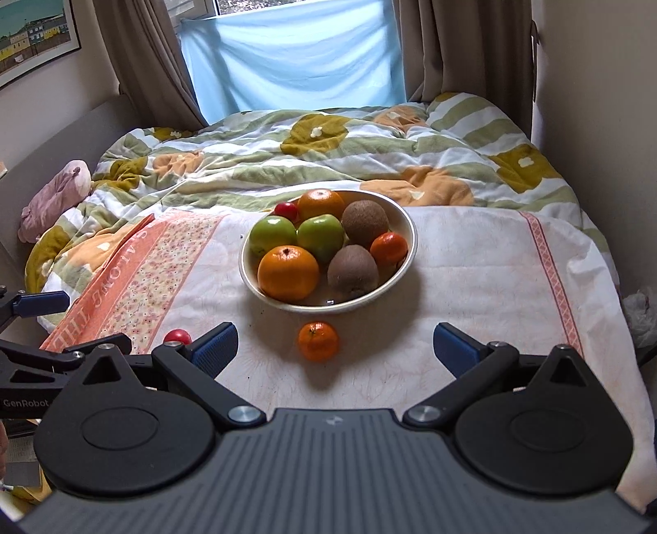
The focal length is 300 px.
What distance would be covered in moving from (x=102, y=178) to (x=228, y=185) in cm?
71.7

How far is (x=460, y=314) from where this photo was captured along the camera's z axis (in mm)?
281

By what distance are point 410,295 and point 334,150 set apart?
711mm

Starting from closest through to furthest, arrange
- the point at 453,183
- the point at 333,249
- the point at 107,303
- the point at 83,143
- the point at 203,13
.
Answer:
1. the point at 333,249
2. the point at 107,303
3. the point at 453,183
4. the point at 83,143
5. the point at 203,13

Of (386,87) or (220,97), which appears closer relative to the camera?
(386,87)

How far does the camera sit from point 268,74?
141.4cm

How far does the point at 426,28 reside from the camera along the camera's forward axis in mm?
915

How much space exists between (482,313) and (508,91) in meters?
1.311

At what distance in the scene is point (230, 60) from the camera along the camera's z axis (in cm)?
137.1

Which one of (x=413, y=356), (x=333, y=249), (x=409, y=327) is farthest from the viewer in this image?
(x=333, y=249)

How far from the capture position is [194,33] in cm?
125.2

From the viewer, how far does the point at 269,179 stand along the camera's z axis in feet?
2.961

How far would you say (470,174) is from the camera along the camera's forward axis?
2.399 feet

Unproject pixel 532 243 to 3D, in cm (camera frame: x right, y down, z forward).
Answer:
(25.1, -1.1, 32.6)

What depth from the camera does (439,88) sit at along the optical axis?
109.1 cm

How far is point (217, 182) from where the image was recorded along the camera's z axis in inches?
36.75

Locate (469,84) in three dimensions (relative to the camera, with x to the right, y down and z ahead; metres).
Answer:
(0.573, -0.700, 1.049)

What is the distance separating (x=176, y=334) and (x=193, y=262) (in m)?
0.145

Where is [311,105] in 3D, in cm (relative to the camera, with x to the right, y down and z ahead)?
(-11.0, -77.7, 149.0)

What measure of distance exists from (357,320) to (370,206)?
133 millimetres

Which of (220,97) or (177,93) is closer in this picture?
(177,93)

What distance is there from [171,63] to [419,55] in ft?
4.082

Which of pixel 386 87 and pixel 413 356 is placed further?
pixel 386 87
